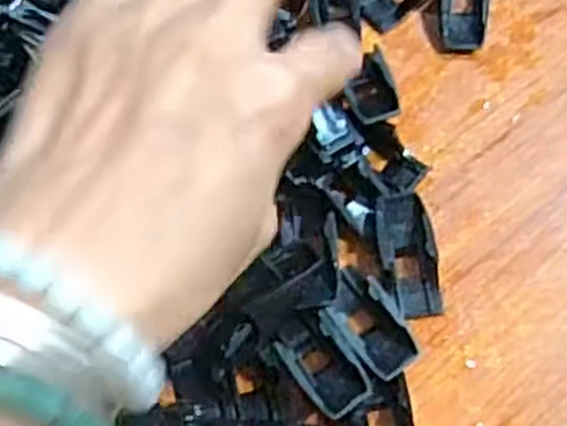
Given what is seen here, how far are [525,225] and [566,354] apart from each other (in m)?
0.046

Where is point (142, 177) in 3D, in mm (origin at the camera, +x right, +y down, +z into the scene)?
(-31, -8, 184)

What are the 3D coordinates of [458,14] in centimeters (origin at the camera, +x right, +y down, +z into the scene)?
(6.9, -7.8, 31.1)

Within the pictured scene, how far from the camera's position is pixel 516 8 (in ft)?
1.021

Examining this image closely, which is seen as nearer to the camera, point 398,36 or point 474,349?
point 474,349

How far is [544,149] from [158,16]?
153 mm

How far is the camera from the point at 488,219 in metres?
0.278

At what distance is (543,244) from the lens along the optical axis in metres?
0.273

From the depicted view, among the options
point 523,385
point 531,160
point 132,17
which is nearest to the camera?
point 132,17

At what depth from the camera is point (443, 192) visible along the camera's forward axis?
28.4 centimetres

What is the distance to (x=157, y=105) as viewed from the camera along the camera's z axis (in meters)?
0.190

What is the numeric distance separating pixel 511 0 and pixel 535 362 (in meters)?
0.144

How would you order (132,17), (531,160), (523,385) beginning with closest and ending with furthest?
(132,17), (523,385), (531,160)

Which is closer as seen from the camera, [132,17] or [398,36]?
[132,17]

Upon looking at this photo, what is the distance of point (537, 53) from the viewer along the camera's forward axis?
0.991ft

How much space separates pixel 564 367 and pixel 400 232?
68mm

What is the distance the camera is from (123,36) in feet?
0.661

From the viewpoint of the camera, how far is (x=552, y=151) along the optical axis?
285mm

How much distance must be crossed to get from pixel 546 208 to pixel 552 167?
0.053ft

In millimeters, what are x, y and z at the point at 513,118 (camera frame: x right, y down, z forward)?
(85, -35, 292)

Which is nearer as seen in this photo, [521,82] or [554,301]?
[554,301]

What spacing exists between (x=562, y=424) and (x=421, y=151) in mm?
104

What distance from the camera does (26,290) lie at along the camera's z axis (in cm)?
16.9
